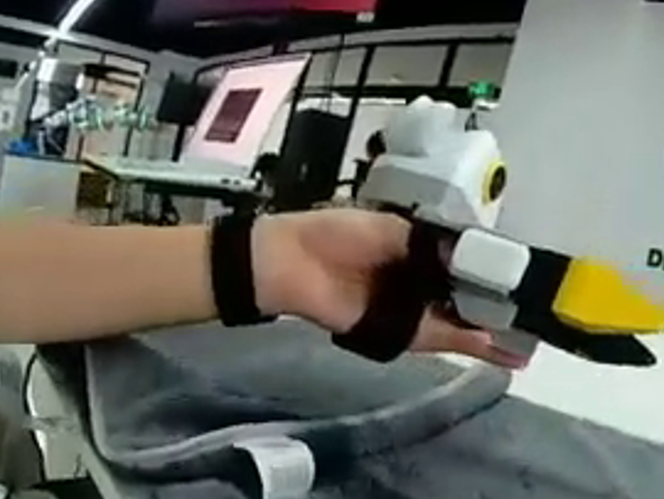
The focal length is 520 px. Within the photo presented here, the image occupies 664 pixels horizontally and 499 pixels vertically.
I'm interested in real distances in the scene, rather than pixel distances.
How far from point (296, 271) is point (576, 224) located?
2.82 meters

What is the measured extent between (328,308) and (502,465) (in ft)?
0.47

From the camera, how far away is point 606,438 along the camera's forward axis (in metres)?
0.33

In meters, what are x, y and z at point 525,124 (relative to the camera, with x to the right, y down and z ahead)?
(1.135, -0.784, 2.950)

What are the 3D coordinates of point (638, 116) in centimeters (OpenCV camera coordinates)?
(168.8, -80.9, 253.1)

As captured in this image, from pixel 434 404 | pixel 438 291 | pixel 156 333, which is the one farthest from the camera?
pixel 156 333

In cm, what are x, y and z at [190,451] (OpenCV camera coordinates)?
(-7.4, 9.1, 23.1)

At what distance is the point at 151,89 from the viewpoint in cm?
560.9

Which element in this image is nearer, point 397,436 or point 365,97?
point 397,436

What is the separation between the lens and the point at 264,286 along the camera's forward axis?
28.8 cm

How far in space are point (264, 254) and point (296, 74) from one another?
2.251ft

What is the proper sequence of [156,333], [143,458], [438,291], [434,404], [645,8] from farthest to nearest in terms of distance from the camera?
[645,8]
[156,333]
[434,404]
[438,291]
[143,458]

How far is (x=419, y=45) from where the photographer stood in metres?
4.56

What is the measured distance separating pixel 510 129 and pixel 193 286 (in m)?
3.05

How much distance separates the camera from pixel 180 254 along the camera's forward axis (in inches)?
11.70

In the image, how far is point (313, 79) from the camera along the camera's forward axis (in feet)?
18.06

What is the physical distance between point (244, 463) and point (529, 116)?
309.5cm

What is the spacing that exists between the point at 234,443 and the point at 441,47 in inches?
183.49

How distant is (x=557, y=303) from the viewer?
0.20 metres

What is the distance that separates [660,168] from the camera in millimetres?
2439

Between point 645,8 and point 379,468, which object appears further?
point 645,8

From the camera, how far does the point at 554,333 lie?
249mm

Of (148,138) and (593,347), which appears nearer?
(593,347)
